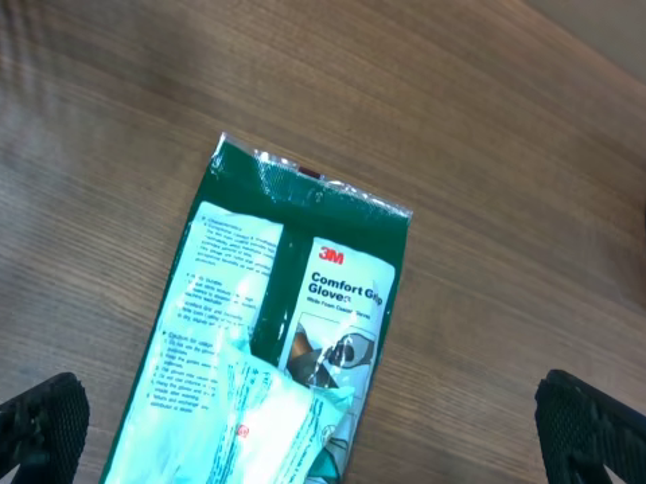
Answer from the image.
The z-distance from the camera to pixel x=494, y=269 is 13 in.
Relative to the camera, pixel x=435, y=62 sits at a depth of 14 in.
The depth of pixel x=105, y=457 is 9 in.
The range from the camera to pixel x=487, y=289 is 12 in.
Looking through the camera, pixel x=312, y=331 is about 10 in away.
